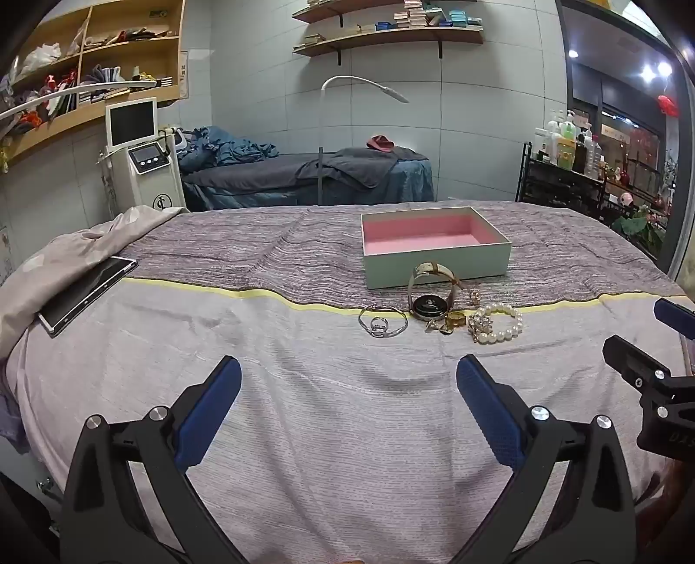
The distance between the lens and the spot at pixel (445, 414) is 0.172 m.
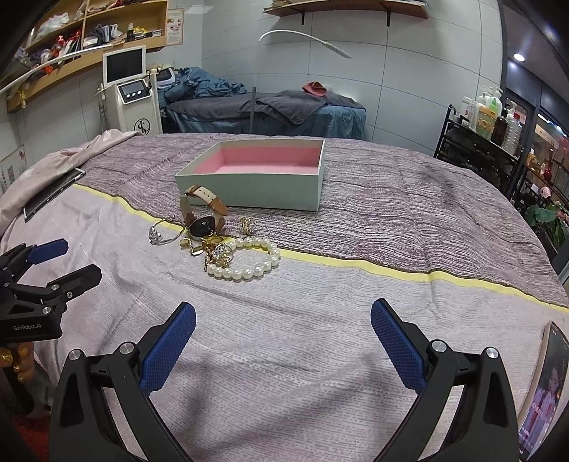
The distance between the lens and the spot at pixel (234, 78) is 1.809 m.
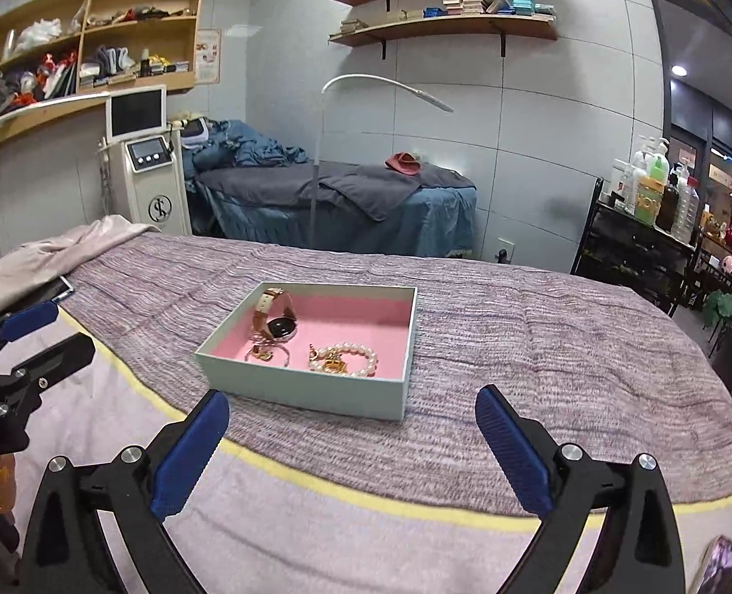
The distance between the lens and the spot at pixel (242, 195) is 1.368 m.
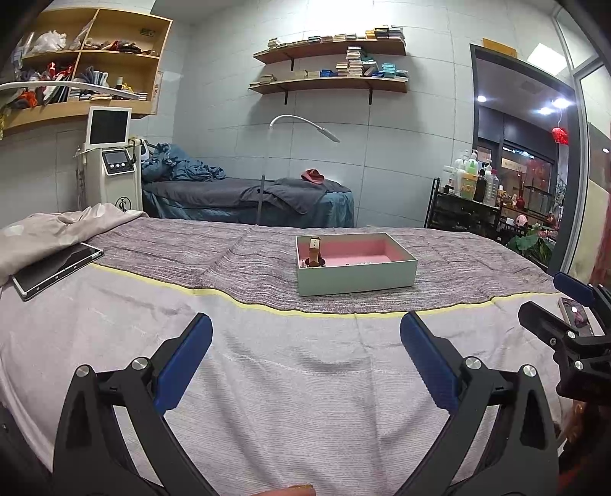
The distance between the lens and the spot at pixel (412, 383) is 0.184 m.
